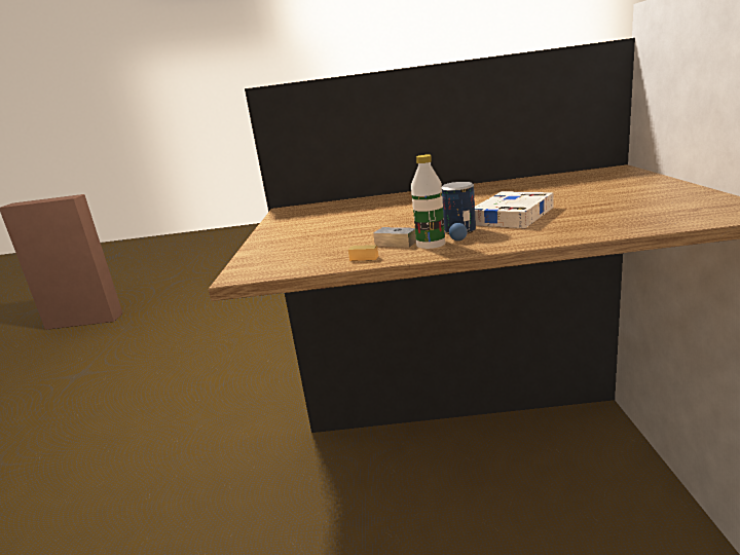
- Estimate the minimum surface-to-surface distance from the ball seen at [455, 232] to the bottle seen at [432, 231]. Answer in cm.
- approx. 1.0 cm
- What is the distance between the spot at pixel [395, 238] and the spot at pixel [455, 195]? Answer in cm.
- approx. 16.6 cm
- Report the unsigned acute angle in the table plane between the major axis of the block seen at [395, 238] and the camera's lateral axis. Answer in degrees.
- approx. 29°
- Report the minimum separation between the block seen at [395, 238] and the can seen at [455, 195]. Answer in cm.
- approx. 7.5 cm
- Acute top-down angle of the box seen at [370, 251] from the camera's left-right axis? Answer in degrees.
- approx. 14°
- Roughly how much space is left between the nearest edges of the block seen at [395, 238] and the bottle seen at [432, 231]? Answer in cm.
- approx. 0.7 cm
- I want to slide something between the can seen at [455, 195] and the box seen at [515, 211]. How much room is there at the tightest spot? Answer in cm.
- approx. 1.3 cm
